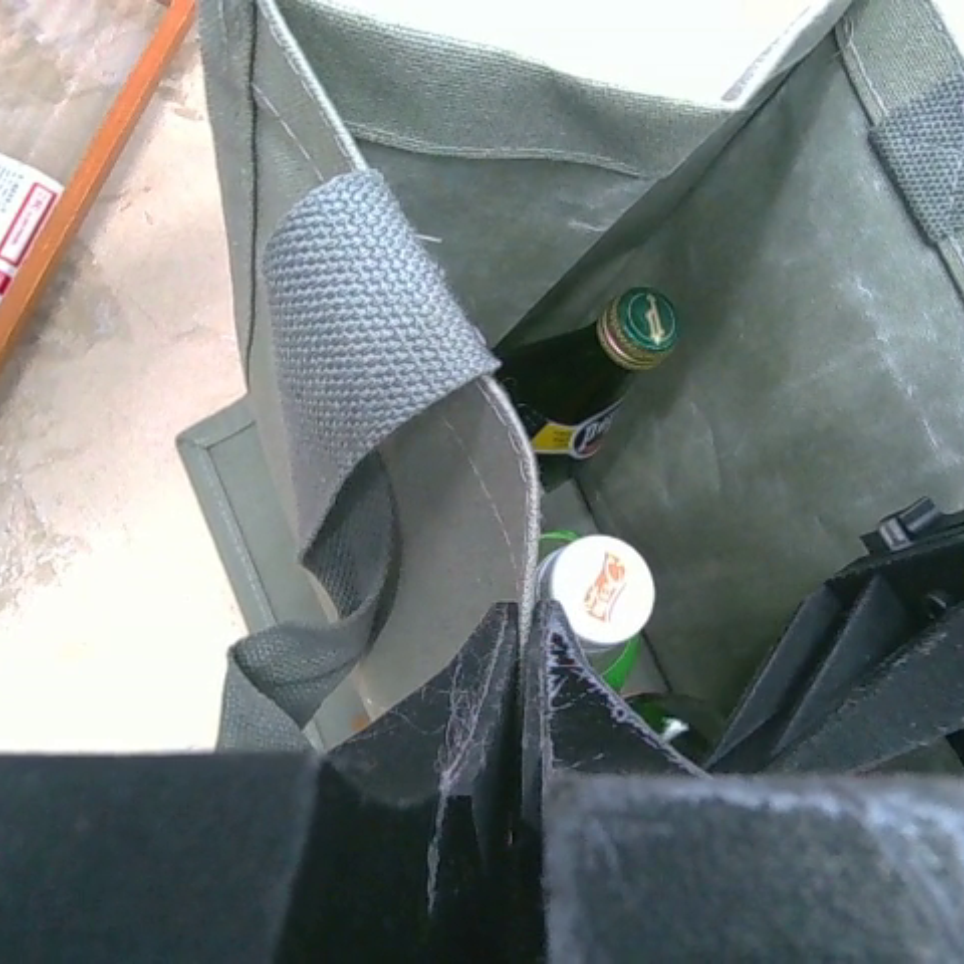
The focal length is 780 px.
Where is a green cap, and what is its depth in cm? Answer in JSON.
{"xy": [637, 322], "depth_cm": 27.7}
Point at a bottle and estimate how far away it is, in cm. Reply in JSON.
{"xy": [597, 577], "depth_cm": 21.0}
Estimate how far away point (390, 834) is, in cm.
4.3
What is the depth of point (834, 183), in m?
0.251
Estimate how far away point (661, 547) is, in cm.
37.0
